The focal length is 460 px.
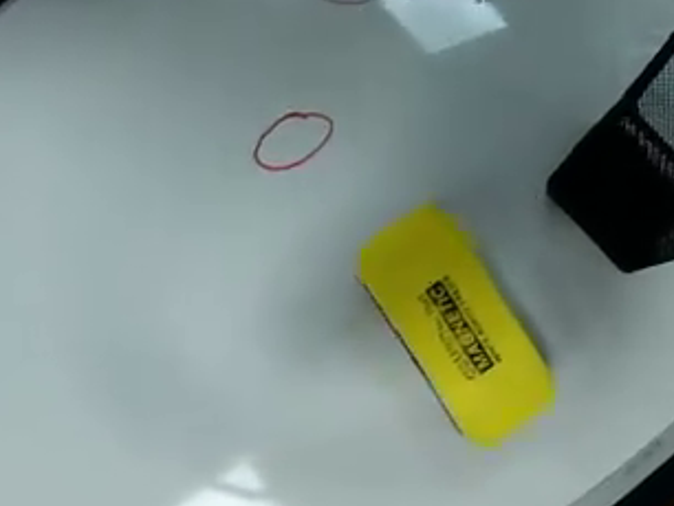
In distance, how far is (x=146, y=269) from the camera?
24.1 centimetres

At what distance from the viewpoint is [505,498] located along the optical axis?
20.4cm

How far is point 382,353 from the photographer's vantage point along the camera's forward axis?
224mm

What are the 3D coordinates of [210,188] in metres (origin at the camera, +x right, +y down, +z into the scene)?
(-0.069, -0.038, 0.249)

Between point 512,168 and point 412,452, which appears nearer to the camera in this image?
point 412,452

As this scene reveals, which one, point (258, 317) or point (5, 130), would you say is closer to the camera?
point (258, 317)

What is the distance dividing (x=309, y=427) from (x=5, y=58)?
37.9 centimetres

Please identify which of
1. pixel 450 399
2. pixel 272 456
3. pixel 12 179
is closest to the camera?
pixel 450 399

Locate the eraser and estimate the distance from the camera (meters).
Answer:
(452, 357), 0.197 meters

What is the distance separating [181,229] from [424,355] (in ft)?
0.471

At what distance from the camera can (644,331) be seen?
0.220 m

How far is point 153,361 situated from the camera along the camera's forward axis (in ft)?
0.751

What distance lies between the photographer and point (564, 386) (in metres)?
0.216

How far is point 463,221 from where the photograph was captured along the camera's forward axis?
0.237 meters

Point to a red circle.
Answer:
(294, 141)

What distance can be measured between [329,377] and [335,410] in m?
0.017

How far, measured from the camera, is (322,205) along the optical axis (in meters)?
0.243

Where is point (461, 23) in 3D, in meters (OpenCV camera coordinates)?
(0.077, -0.153, 0.267)

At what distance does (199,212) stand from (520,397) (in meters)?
0.188

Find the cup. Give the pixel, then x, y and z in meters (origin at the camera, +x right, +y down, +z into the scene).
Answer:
[664,155], at (0.122, -0.045, 0.143)
